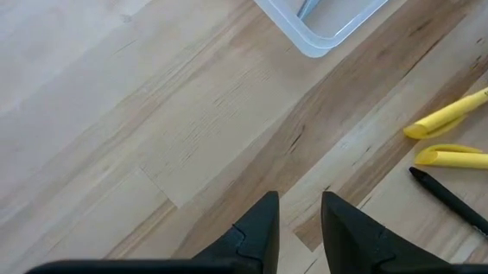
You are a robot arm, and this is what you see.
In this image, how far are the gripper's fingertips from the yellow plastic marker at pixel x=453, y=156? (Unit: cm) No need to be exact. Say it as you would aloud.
Sixteen centimetres.

